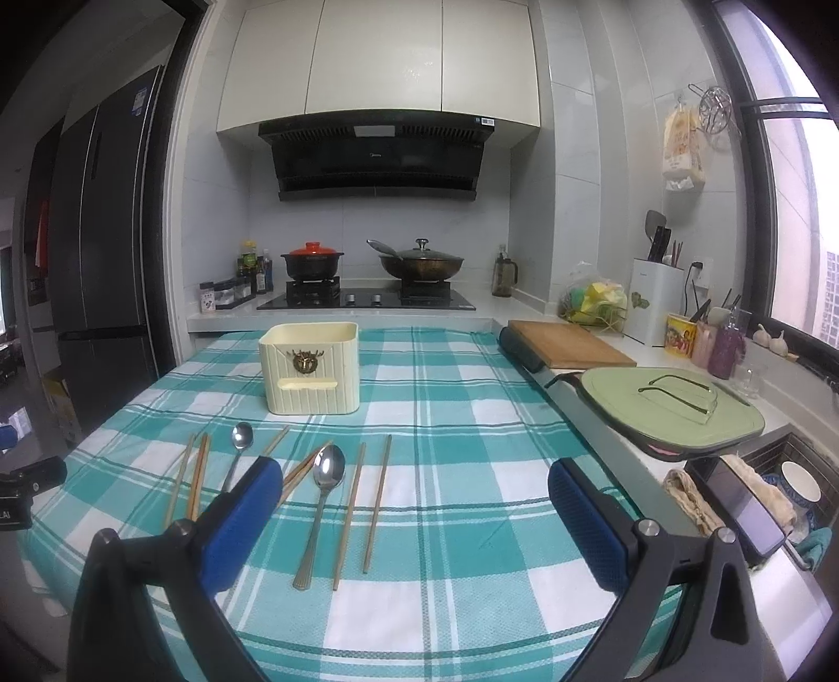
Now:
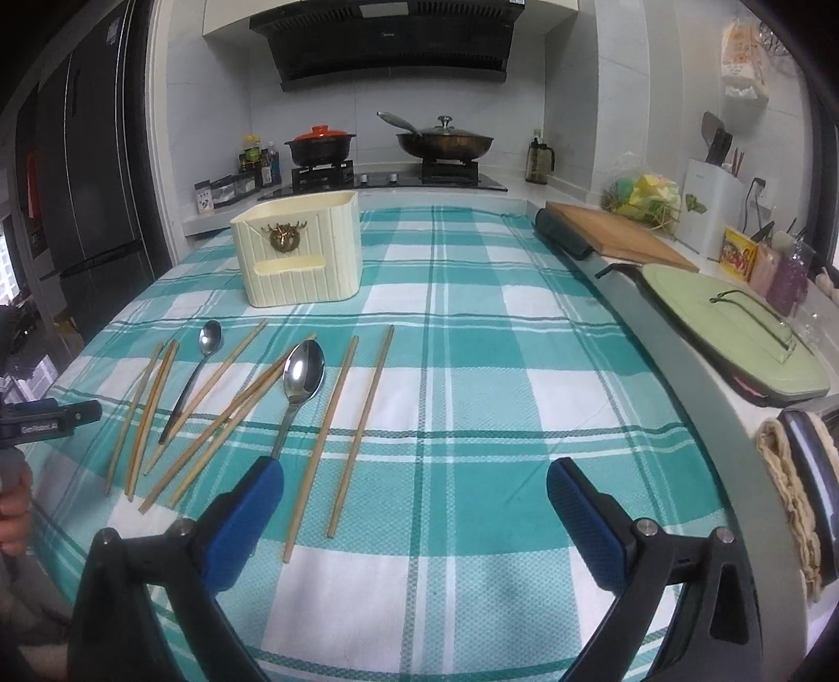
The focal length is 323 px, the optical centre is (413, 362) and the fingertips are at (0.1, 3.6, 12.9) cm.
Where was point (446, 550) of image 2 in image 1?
[444, 576]
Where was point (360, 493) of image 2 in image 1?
[382, 546]
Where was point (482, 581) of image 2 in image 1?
[470, 592]
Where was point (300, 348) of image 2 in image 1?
[326, 449]
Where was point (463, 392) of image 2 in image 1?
[446, 481]
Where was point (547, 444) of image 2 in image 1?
[507, 510]
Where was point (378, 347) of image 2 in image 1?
[382, 451]
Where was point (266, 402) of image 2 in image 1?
[301, 488]
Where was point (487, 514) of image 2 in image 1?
[469, 554]
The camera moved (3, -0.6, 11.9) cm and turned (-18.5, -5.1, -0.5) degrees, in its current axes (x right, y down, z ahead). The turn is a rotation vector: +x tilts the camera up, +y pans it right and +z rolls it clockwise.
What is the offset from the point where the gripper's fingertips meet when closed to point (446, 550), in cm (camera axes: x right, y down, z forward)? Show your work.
Same point in image 1: (444, 576)
Lens distortion: too large to triangulate
Estimated depth: about 16.6 cm
Right of the camera: about 1.9 cm
Down from the camera: about 11.0 cm
From the fingertips = (right, down, depth) - fingertips = (1.9, 11.0, 16.6) - (0.1, 3.6, 12.9) = (1.8, 7.4, 3.7) cm
Is that point where the fingertips would close? no
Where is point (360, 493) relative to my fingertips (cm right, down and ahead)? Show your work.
Same point in image 1: (382, 546)
Lens distortion: too large to triangulate
Estimated depth: about 19.8 cm
Right of the camera: about -3.5 cm
Down from the camera: about 8.6 cm
From the fingertips = (right, down, depth) - fingertips = (-3.5, 8.6, 19.8) - (0.1, 3.6, 12.9) = (-3.6, 5.0, 6.9) cm
Is that point where the fingertips would close? no
